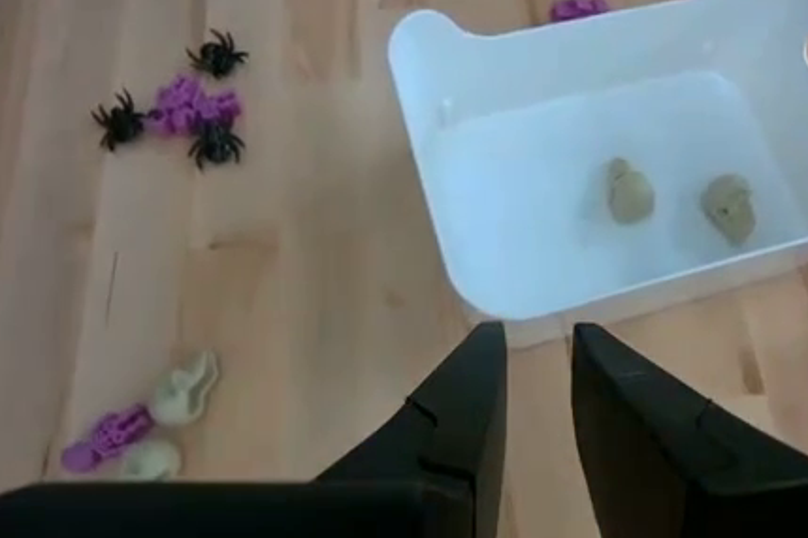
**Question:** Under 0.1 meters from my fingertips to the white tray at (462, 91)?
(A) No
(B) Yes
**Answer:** (A) No

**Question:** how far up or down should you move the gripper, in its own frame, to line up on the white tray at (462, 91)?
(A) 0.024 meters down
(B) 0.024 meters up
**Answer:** (B) 0.024 meters up

